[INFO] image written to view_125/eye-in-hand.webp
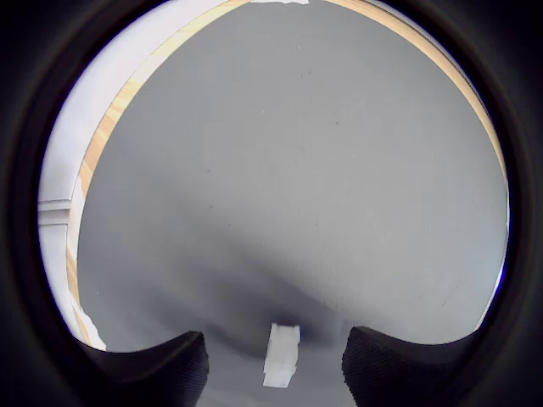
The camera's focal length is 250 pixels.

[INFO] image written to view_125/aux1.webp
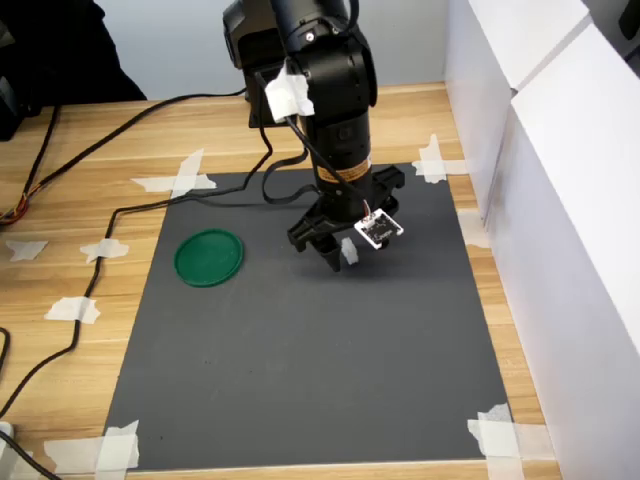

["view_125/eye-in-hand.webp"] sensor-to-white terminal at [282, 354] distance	2.8 inches
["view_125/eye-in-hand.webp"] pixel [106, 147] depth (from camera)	3.9 inches
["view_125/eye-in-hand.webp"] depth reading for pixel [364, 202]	3.5 inches
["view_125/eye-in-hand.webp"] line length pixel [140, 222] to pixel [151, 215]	0.3 inches
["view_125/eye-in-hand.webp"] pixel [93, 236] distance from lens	3.8 inches
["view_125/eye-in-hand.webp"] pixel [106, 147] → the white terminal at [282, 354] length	5.6 inches
